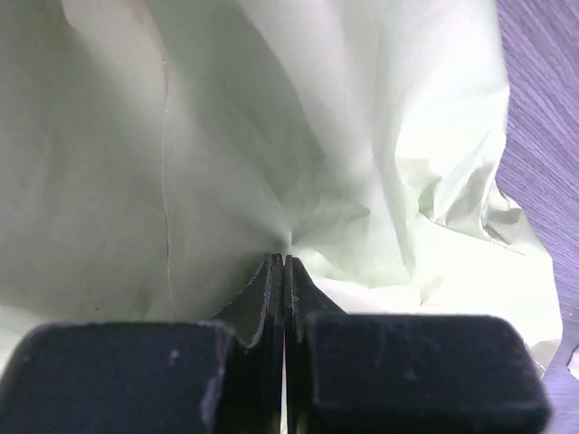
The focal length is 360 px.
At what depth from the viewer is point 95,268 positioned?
124 millimetres

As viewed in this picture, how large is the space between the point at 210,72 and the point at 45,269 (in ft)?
0.28

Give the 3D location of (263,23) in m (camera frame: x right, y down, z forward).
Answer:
(-0.009, -0.066, 0.119)

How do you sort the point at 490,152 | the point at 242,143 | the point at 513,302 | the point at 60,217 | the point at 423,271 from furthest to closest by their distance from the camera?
the point at 513,302, the point at 423,271, the point at 490,152, the point at 242,143, the point at 60,217

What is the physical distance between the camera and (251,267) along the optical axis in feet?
0.49

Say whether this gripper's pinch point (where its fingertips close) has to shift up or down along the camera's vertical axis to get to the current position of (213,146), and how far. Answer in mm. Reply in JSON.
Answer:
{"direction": "up", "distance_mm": 45}

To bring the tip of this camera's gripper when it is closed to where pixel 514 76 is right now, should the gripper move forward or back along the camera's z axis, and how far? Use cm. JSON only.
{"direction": "forward", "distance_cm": 2.9}

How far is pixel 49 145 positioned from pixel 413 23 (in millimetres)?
137

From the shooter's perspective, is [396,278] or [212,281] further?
[396,278]

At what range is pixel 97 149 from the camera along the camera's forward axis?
0.11 metres

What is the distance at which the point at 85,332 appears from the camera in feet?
0.11

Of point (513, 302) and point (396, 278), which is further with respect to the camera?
point (513, 302)

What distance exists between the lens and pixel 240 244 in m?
0.14

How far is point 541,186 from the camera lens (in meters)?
0.23

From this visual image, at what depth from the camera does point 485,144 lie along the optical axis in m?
0.16

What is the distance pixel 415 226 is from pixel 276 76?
98mm

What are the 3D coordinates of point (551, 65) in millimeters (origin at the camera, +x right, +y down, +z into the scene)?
(136, -80, 183)

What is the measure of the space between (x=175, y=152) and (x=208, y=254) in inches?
1.64

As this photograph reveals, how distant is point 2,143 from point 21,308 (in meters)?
0.05

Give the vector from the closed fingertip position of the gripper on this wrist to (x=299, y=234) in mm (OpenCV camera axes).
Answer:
(7, -11, 7)

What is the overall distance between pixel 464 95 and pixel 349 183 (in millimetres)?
64

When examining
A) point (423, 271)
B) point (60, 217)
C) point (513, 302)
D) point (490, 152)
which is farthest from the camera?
point (513, 302)

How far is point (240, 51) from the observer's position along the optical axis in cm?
12.1

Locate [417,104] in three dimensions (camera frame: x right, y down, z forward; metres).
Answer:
(0.054, -0.048, 0.149)

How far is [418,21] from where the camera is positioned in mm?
138

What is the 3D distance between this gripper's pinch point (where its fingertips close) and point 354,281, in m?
0.04

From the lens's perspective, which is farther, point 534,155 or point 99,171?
point 534,155
